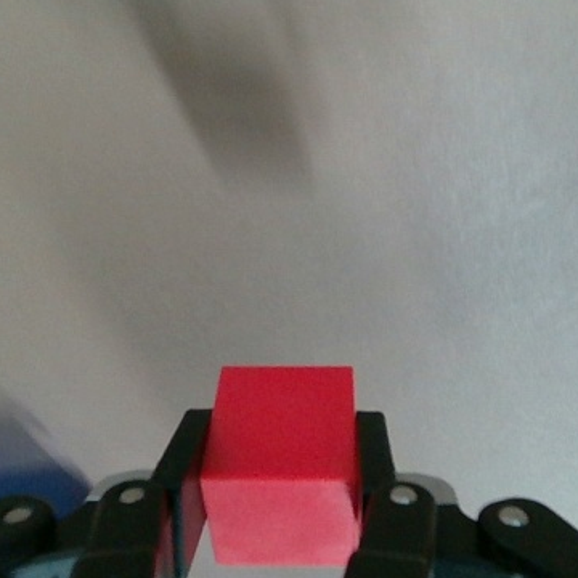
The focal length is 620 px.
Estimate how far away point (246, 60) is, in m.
0.206
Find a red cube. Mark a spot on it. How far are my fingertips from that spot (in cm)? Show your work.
Where the fingertips would meet: at (283, 473), depth ≈ 16.4 cm
Red cube: at (280, 480), depth ≈ 12.6 cm
Ahead = object depth - fingertip depth = 12.6 - 16.4 = -3.8 cm
Right of the fingertips ≈ 0.2 cm
Down from the fingertips ≈ -1.3 cm
Total distance = sqrt(ahead^2 + right^2 + down^2) = sqrt((-3.8)^2 + 0.2^2 + (-1.3)^2) = 4.0 cm
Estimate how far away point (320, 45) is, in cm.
20.0
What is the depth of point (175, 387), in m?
0.296
